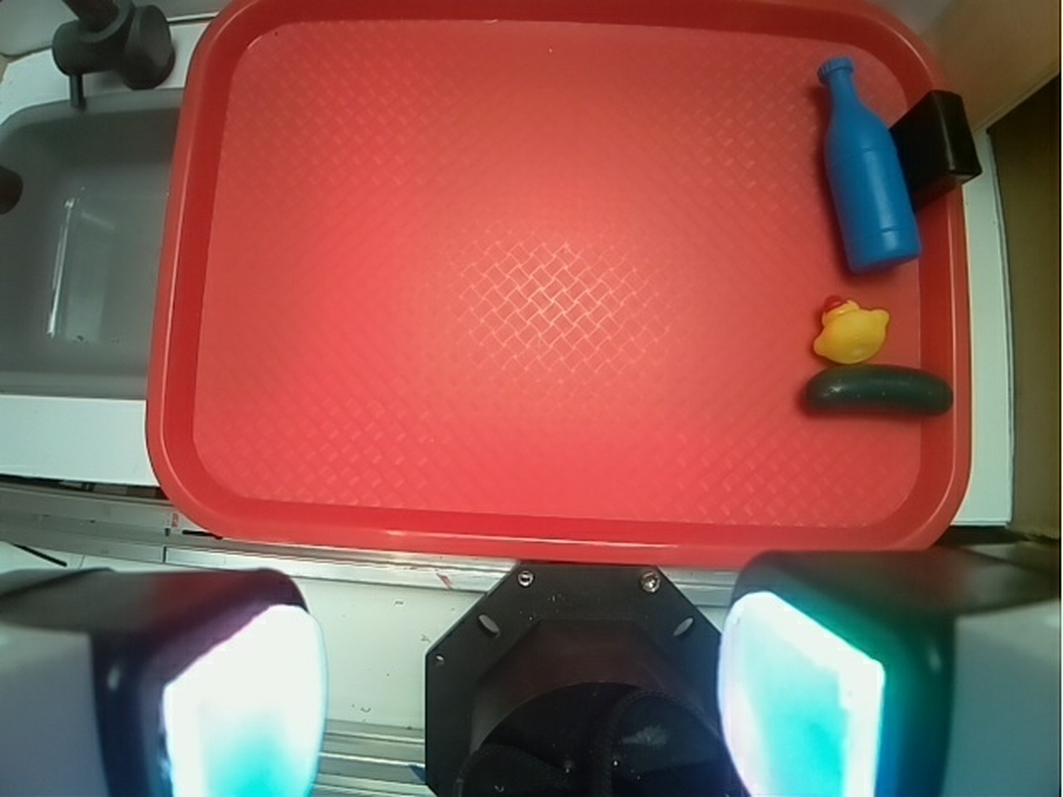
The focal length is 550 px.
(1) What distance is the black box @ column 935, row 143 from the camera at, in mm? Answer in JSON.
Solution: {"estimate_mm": 237}
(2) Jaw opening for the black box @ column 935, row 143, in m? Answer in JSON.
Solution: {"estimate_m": 0.034}
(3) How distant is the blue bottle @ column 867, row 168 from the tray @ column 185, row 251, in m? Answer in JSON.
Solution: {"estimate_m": 0.348}
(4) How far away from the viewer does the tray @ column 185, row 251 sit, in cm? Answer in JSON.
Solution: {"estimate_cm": 28.0}
